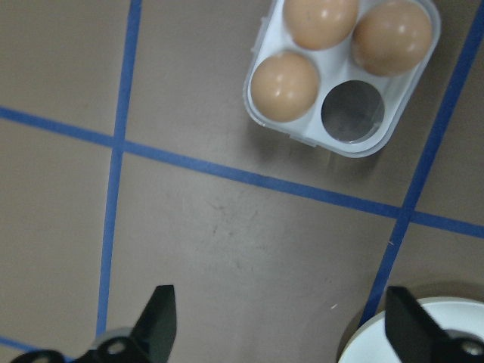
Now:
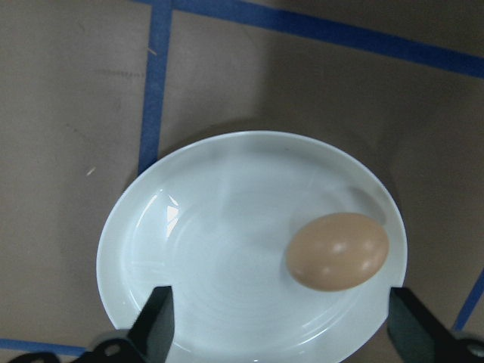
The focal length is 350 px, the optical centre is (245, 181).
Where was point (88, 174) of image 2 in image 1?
[331, 308]
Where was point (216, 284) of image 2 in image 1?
out of view
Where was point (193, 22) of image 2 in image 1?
[420, 229]
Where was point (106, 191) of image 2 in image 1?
[339, 320]
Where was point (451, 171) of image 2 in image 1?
out of view
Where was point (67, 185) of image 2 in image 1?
[315, 313]
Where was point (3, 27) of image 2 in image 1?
[304, 225]
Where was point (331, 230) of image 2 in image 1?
out of view
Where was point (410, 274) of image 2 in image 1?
out of view
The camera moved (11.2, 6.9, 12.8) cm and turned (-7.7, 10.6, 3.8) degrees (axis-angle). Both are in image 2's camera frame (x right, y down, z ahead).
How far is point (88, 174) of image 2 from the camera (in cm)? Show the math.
In image 1: (331, 308)
Lens distortion: small
With the camera's turn undone = (331, 308) rotated by (7.7, -10.6, -3.8) degrees = (269, 251)
Parallax in x = 269 - 88 = 181 px
Pixels from centre = 269 - 245 = 24 px
Depth = (focal length × move right - pixels from centre × move ahead) / parallax = (350 × 11.2 - 24 × 12.8) / 181 = (3920 - 307.2) / 181 = 3612.8 / 181 = 20.0 cm
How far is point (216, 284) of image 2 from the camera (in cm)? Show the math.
In image 1: out of view, so can't triangulate
Depth ≈ 23.2 cm
